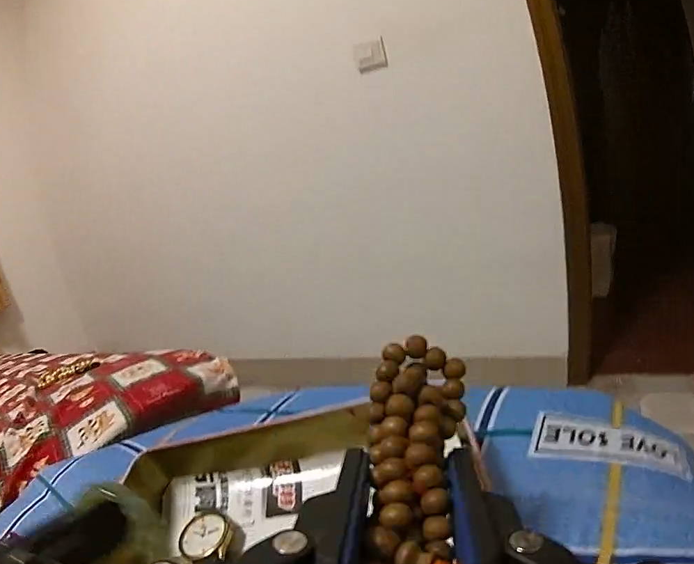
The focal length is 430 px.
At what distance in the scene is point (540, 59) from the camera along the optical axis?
0.891 meters

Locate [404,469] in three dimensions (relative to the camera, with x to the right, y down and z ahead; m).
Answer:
(0.014, 0.048, 0.101)

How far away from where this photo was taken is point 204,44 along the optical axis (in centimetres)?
122.8

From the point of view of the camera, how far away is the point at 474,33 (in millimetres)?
932

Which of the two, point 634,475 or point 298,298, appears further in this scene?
point 298,298

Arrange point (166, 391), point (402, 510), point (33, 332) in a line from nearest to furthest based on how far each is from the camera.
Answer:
point (402, 510) → point (166, 391) → point (33, 332)

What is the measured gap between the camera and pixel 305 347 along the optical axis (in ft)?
4.987

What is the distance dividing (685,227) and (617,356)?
157.8 cm

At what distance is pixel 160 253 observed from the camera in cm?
162.9

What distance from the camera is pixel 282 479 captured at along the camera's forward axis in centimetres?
22.7

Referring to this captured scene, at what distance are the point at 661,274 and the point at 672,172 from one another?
0.776 metres

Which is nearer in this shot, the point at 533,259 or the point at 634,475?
the point at 634,475

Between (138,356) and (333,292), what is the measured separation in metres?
0.800

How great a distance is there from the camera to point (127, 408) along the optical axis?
0.434 metres

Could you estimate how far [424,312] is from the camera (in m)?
1.284

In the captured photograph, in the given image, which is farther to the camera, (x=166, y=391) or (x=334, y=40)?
(x=334, y=40)

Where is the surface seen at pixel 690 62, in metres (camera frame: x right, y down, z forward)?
(1.915, -1.443, 1.670)

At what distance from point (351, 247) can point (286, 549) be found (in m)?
1.237

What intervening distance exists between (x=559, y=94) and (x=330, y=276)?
2.829 feet

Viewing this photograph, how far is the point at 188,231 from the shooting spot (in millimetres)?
1526

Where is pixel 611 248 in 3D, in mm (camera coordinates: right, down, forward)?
(1084, -180, 1532)

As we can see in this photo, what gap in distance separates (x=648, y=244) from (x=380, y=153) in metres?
1.969

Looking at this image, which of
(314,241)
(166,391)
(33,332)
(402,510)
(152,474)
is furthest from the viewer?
(33,332)
